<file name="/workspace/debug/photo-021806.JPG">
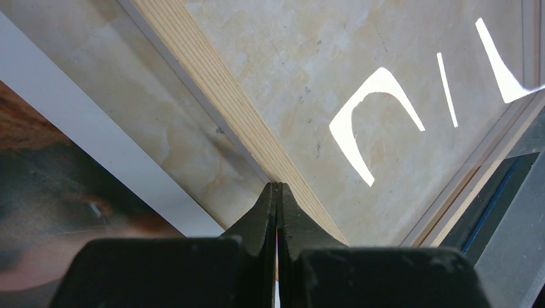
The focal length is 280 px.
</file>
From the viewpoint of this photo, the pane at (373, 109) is 20.3 centimeters away.
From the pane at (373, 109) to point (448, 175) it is 14.9 centimeters.
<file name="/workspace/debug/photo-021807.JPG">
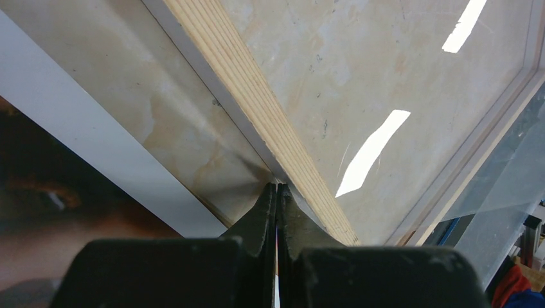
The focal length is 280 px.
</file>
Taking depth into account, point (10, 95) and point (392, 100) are 19.4 centimeters apart.
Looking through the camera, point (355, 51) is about 15.5 centimeters away.
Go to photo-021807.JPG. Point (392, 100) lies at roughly 19.2 centimeters from the camera.
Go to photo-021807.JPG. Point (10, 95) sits 7.6 centimeters from the camera.
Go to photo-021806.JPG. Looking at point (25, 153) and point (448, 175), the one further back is point (448, 175).
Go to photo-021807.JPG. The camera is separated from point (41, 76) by 7.8 centimeters.
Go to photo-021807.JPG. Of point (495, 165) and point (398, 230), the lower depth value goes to point (398, 230).
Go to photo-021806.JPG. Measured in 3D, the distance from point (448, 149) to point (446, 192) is 4.7 centimeters.
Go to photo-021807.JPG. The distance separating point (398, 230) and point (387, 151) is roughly 10.0 centimeters.
